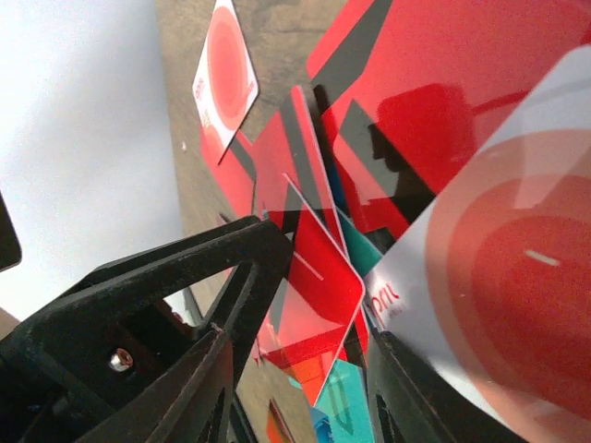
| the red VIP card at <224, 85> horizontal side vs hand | left |
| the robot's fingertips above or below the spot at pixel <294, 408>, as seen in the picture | above |
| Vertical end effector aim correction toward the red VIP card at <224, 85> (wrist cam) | up |
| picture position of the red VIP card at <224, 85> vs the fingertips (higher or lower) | higher |
